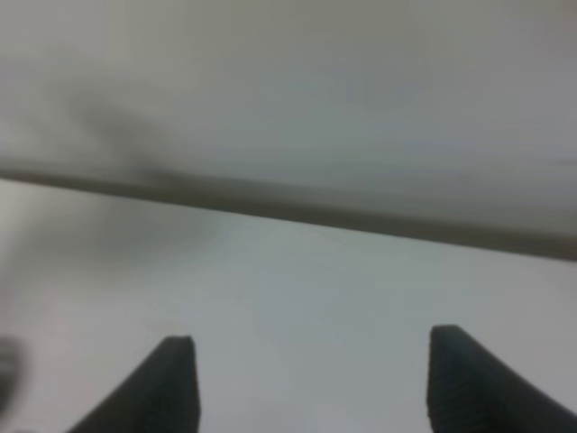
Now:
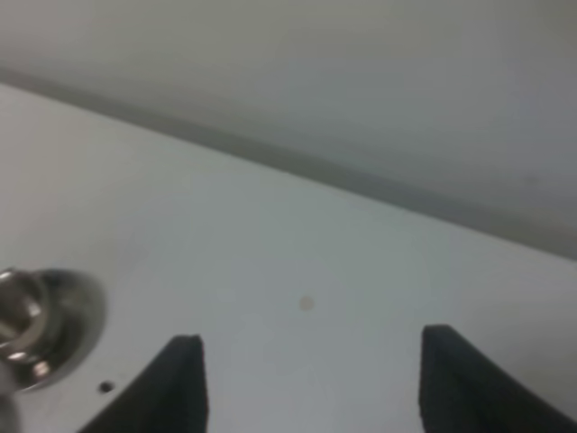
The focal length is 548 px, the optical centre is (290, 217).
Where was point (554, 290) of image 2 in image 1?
[382, 272]
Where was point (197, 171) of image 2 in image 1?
[108, 225]
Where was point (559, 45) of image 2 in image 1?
[279, 65]
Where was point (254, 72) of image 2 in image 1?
[116, 131]
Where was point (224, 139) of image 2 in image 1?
[143, 181]
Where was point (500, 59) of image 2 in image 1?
[253, 84]
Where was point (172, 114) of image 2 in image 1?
[96, 171]
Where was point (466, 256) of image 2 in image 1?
[312, 254]
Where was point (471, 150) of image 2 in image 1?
[301, 152]
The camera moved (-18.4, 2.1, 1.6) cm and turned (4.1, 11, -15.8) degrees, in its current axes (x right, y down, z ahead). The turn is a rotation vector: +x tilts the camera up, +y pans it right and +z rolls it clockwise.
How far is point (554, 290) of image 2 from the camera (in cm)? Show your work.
Same point in image 1: (382, 272)
Lens distortion: small
Without the rotation = (382, 272) rotated by (-4.1, -11, 15.8) degrees = (254, 319)
Parallax in x = 254 - 554 = -300 px
Pixels from centre = 254 - 290 = -36 px
Depth = (focal length · move right - pixels from centre · move ahead) / parallax = (548 · (-18.4) - (-36) · 1.6) / (-300) = (-10083.2 - (-57.6)) / (-300) = -10025.6 / (-300) = 33.4 cm
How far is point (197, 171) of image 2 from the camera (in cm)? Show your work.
Same point in image 1: (108, 225)
Lens distortion: small
Without the rotation = (108, 225) rotated by (-4.1, -11, 15.8) degrees = (-17, 197)
Parallax in x = -17 - 197 = -214 px
Pixels from centre = -17 - 290 = -307 px
Depth = (focal length · move right - pixels from centre · move ahead) / parallax = (548 · (-18.4) - (-307) · 1.6) / (-214) = (-10083.2 - (-491.2)) / (-214) = -9592 / (-214) = 44.8 cm
